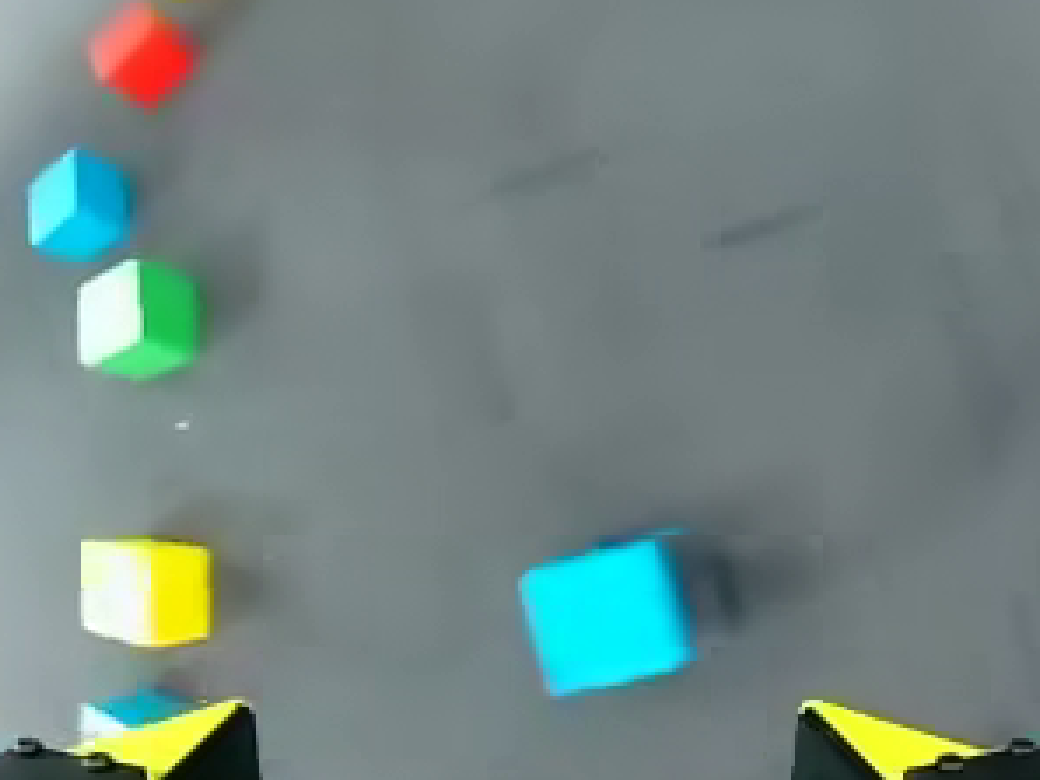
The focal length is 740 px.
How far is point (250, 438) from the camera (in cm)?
22.5
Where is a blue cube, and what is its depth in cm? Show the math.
Position in the image: (611, 620)
Endpoints: (533, 635), (682, 598)
Apparent size = sqrt((682 - 533)^2 + (635 - 598)^2) = 154 px
True size: about 3.5 cm
Depth = focal length * true size / apparent size = 740 * 3.5 / 154 = 16.8 cm
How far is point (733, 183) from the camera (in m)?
0.192
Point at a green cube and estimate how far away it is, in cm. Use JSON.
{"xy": [134, 306], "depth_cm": 20.7}
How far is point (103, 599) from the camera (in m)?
0.201
